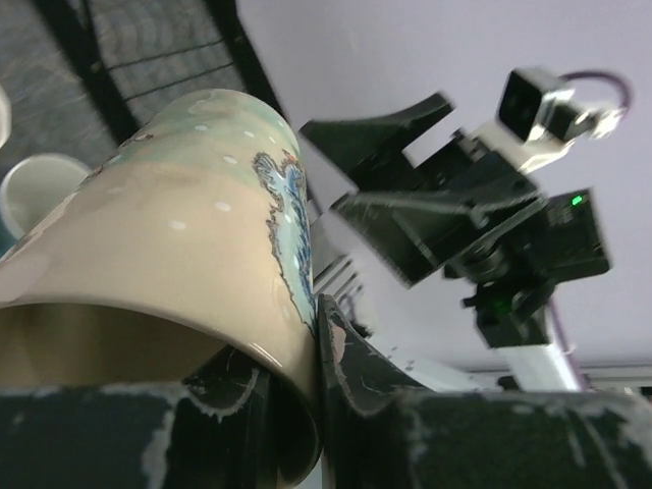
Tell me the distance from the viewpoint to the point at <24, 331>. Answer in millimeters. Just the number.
118
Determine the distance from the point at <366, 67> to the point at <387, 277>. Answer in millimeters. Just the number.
400
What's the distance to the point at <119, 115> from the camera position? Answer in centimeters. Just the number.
51.2
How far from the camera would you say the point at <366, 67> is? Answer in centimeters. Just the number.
74.5
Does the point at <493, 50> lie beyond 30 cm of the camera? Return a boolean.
true
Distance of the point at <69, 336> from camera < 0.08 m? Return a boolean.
false
